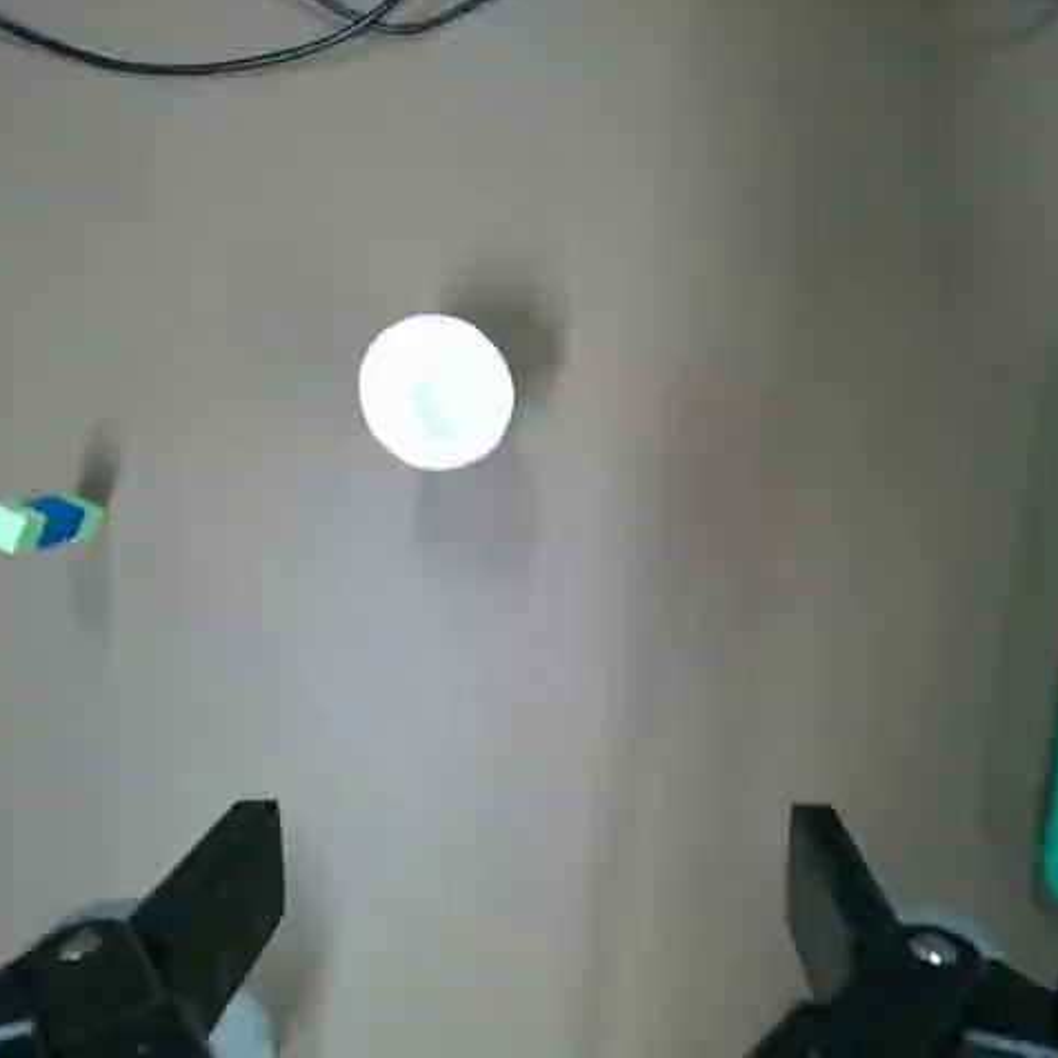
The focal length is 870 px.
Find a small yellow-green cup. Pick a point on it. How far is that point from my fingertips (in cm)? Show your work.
Where the fingertips would meet: at (540, 816), depth ≈ 15.6 cm
Small yellow-green cup: at (434, 394), depth ≈ 42.3 cm
Ahead = object depth − fingertip depth = 42.3 − 15.6 = 26.7 cm
Right of the fingertips ≈ -6.6 cm
Down from the fingertips ≈ -12.0 cm
Straight-line distance = √(ahead² + right² + down²) = √(26.7² + (-6.6)² + (-12.0)²) = 30.0 cm
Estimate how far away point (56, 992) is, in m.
0.088
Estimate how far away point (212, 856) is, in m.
0.119
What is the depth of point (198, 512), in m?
0.519
